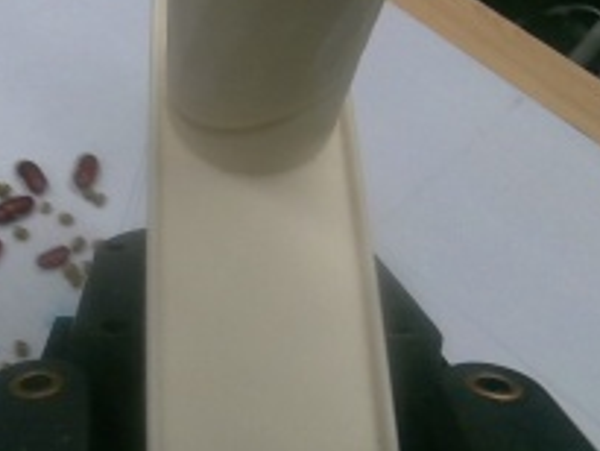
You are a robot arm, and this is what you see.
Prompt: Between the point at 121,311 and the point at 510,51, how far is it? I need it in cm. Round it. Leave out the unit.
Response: 39

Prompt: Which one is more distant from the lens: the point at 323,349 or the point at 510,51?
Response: point at 510,51

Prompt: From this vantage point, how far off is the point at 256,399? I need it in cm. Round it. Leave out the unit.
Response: 7

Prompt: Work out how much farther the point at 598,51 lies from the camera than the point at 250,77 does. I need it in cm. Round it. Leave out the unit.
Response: 146

